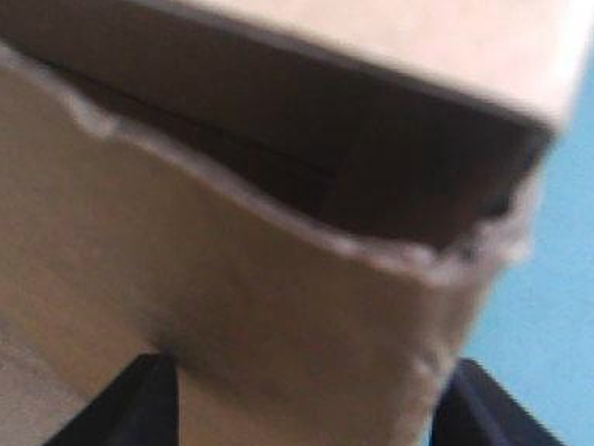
As far as I can tell, the spot at pixel (571, 234) is 24.5 cm from the camera.
The spot at pixel (150, 337) has a depth from the camera of 12.2 cm.
The image puts the spot at pixel (538, 342) at a depth of 23.3 cm.
Between the spot at pixel (435, 437) and the spot at pixel (480, 423), the lens is nearest to the spot at pixel (480, 423).
The estimated depth of the spot at pixel (501, 421) from the camera is 9.7 cm.
As far as I can tell, the spot at pixel (560, 287) is 23.8 cm from the camera.
The real-world distance between the spot at pixel (480, 423) and the spot at pixel (560, 287) is approximately 15.3 cm.
